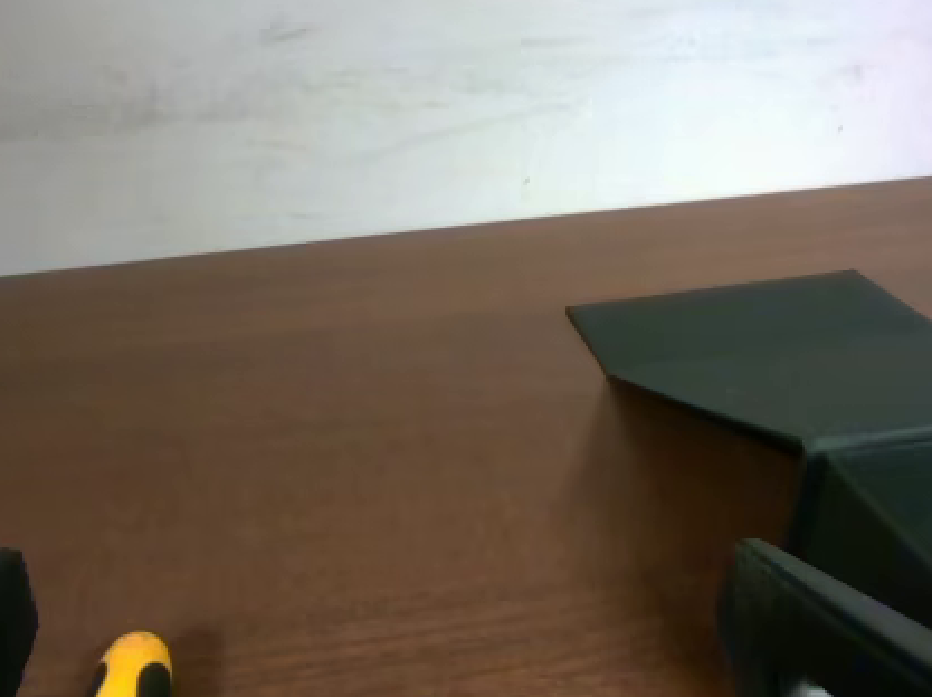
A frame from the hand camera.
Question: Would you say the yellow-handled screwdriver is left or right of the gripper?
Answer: left

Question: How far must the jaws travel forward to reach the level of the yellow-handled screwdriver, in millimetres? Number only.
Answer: 88

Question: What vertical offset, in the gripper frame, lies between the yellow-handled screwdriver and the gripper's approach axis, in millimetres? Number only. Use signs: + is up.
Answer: -140

